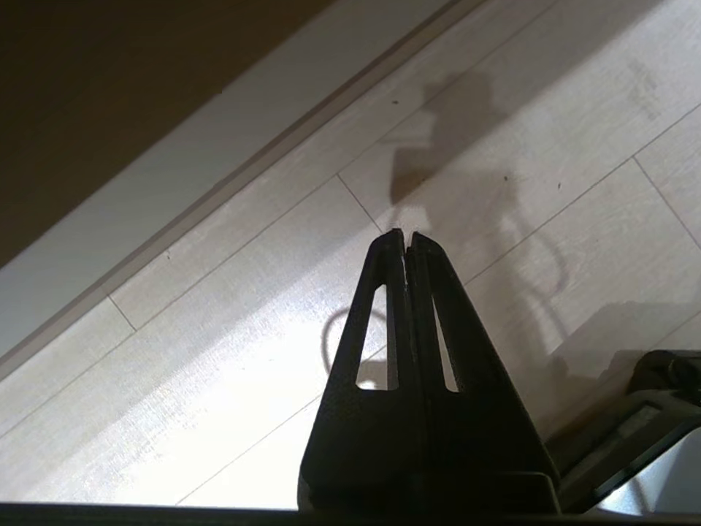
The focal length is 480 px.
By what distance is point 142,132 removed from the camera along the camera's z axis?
0.49 metres

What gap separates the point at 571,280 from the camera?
1.817 feet

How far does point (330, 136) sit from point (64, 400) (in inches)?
17.96

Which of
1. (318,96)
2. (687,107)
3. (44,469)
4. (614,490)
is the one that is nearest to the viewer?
(614,490)

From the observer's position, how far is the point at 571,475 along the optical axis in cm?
36.1

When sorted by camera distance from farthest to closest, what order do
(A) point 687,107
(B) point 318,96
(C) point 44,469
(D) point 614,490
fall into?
(C) point 44,469 > (A) point 687,107 > (B) point 318,96 > (D) point 614,490

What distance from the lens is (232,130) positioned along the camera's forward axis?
19.30 inches

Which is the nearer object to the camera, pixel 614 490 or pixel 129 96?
pixel 614 490

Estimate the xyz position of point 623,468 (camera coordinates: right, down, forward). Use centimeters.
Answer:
(19.0, 14.3, 32.2)

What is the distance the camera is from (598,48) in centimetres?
54.4

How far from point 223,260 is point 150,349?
14.0 cm

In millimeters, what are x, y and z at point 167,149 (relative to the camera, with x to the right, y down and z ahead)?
(-187, -117, 494)

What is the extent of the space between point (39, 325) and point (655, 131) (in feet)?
2.37

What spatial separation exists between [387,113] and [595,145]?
246 millimetres

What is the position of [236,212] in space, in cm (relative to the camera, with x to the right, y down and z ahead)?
(-13.5, -6.1, 57.0)

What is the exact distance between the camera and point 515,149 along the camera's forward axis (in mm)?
552

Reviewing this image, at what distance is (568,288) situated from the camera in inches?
21.82

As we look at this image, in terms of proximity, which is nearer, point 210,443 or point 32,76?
point 32,76

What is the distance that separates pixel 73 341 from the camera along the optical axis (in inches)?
22.98

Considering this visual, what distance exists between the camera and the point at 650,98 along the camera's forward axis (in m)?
0.54

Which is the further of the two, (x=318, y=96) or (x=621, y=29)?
(x=621, y=29)

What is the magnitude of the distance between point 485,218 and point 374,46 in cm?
22.7

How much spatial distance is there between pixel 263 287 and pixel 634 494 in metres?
0.41
